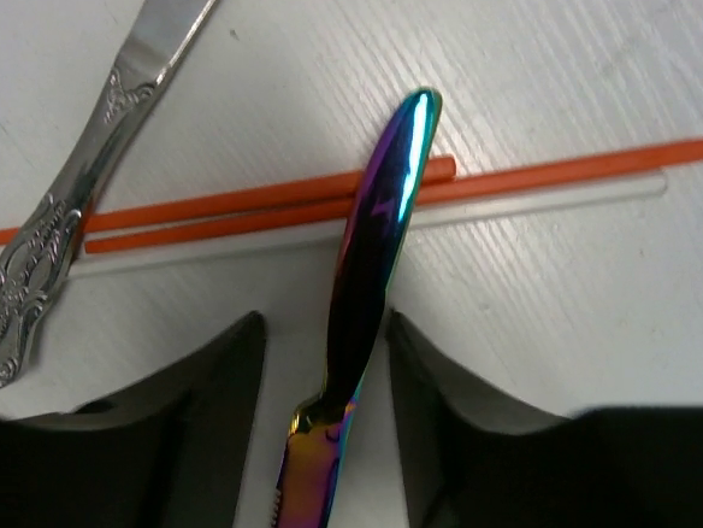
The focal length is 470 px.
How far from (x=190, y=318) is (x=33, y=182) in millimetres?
63

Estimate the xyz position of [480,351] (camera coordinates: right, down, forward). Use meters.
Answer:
(0.042, 0.028, 0.152)

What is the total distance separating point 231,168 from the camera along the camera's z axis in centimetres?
14.2

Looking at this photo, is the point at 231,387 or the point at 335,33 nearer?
the point at 231,387

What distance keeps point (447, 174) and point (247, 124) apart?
0.200 ft

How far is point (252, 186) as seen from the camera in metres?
0.143

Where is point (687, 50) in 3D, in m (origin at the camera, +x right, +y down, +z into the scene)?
(0.097, -0.062, 0.136)

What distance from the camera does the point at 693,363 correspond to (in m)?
0.153

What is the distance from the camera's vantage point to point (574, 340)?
0.152 m

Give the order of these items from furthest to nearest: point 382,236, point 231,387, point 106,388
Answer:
point 106,388, point 382,236, point 231,387

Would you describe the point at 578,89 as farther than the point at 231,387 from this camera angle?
Yes

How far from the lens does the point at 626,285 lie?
0.487ft

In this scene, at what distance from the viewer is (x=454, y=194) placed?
0.142m

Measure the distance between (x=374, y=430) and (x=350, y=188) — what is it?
8.0cm

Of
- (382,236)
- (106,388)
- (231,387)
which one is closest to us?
(231,387)

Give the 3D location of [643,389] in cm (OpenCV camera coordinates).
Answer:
(9.6, 4.1, 15.5)

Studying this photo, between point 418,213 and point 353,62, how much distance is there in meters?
0.048

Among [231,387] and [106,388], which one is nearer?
[231,387]

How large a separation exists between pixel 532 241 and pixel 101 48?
14.1cm

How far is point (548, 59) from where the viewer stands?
136 mm

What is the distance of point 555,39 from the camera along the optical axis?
13.6 cm

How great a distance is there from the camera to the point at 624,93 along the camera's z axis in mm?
138

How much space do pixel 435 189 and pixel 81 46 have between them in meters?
0.112
